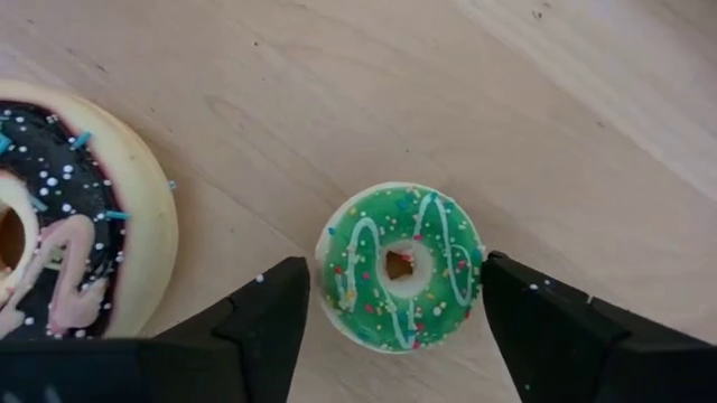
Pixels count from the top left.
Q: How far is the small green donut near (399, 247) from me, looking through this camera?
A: 10.1 centimetres, roughly.
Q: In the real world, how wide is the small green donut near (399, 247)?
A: roughly 4.4 centimetres
